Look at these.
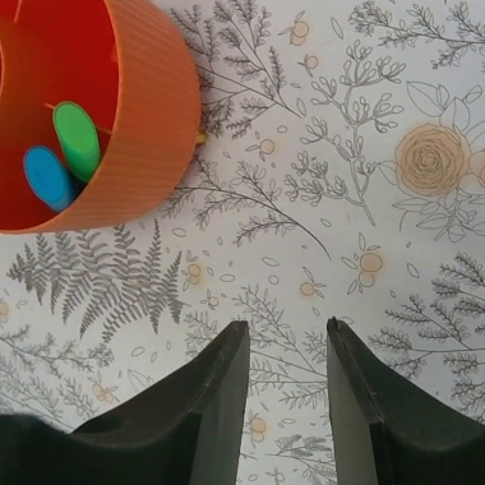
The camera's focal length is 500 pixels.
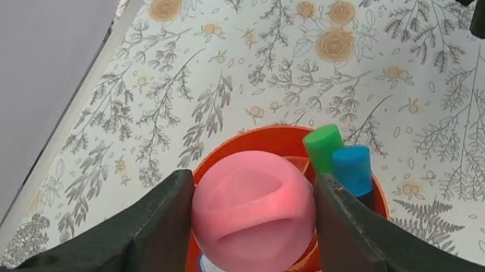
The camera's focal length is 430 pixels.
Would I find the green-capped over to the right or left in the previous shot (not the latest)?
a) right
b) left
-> b)
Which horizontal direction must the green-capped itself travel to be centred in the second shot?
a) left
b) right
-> a)
